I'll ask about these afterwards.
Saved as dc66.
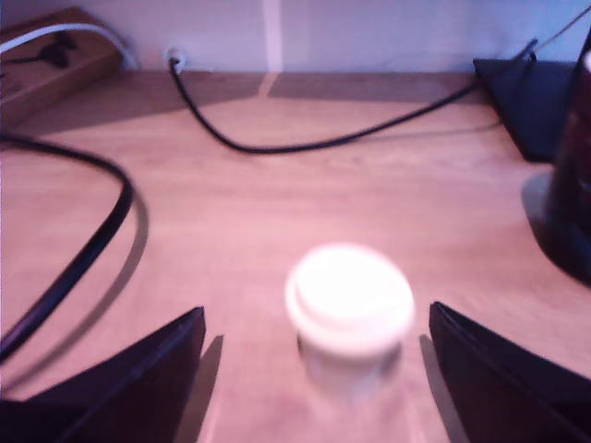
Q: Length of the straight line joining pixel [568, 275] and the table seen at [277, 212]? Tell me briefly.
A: Roughly 0.134 meters.
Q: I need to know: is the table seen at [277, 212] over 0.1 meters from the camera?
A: yes
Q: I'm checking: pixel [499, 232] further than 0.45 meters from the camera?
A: no
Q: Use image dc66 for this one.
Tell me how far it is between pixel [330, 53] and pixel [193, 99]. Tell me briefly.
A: About 0.131 meters apart.
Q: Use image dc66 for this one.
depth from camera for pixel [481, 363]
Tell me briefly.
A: Depth: 0.099 meters.
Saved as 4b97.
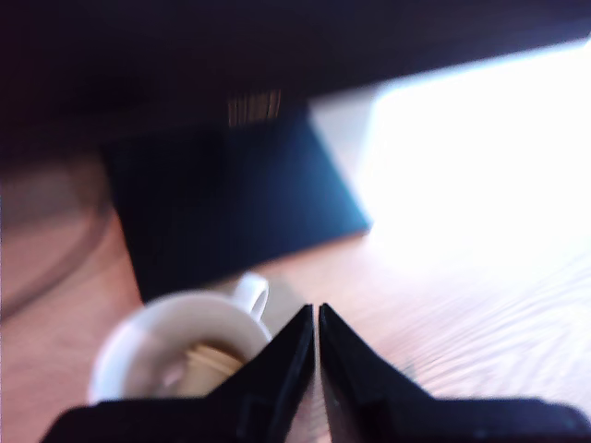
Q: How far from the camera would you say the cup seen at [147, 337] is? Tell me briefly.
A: 0.220 meters, roughly.
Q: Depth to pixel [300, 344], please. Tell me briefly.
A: Estimated at 0.102 meters.
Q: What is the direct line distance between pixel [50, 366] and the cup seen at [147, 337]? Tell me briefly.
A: ~0.097 meters
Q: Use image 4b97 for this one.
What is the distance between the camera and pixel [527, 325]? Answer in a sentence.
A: That's 0.315 meters.
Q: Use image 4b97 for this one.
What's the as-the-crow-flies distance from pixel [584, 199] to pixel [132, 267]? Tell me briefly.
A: Somewhere around 0.402 meters.
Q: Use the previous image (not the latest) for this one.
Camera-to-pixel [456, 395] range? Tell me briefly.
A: Somewhere near 0.113 meters.
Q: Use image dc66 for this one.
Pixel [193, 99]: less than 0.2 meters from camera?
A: no
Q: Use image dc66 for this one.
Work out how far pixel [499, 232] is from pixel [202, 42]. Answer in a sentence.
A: They're about 0.301 meters apart.
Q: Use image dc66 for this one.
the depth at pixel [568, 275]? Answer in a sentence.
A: Pixel [568, 275] sits about 0.179 meters away.
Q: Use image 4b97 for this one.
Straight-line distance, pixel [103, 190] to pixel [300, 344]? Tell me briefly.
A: 0.299 meters
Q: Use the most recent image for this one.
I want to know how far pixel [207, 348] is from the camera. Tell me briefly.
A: Roughly 0.246 meters from the viewpoint.
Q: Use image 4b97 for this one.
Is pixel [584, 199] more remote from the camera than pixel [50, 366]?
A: yes
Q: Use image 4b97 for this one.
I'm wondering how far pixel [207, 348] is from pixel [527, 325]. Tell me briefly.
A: About 0.235 meters apart.
